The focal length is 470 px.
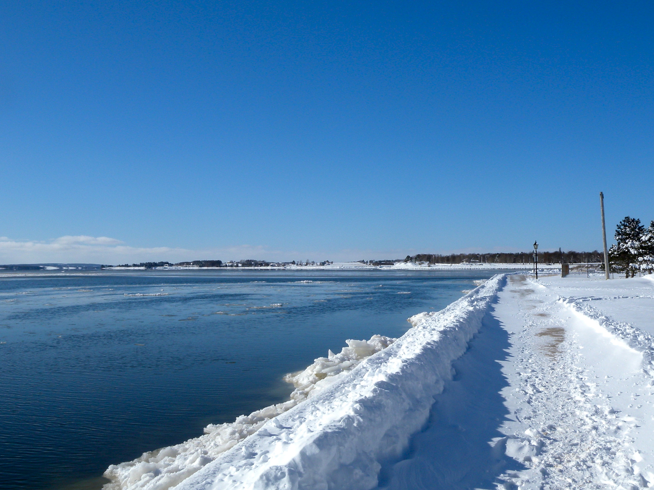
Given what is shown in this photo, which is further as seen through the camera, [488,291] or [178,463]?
[488,291]

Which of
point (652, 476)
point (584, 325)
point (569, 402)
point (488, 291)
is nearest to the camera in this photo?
point (652, 476)

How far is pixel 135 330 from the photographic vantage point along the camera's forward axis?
20096 mm

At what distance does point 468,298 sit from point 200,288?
121 feet

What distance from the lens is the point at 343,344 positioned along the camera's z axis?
1653 centimetres

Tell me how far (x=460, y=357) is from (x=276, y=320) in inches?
559

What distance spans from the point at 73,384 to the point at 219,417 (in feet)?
16.2

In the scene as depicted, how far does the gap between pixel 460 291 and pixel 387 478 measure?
3745cm

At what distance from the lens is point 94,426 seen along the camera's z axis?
344 inches

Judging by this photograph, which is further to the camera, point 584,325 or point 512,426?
point 584,325

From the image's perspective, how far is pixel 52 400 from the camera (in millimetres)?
10389

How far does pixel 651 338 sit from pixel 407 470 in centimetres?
774

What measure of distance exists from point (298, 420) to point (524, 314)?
13847mm

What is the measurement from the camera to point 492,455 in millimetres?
5029

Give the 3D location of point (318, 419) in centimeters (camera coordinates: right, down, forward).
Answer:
(-9, 208, 550)

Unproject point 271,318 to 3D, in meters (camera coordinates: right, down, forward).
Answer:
(-2.71, 3.70, 23.29)

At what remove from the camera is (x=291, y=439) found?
4.89 meters

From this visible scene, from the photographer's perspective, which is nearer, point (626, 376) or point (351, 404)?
point (351, 404)

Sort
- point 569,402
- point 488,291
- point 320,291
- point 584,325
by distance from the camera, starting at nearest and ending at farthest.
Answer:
1. point 569,402
2. point 584,325
3. point 488,291
4. point 320,291

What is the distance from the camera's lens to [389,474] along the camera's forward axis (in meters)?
4.52

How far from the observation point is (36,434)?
8.36 metres

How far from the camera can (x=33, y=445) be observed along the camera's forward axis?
7.89 m

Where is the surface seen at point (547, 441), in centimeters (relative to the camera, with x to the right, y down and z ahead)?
(254, 228, 519)
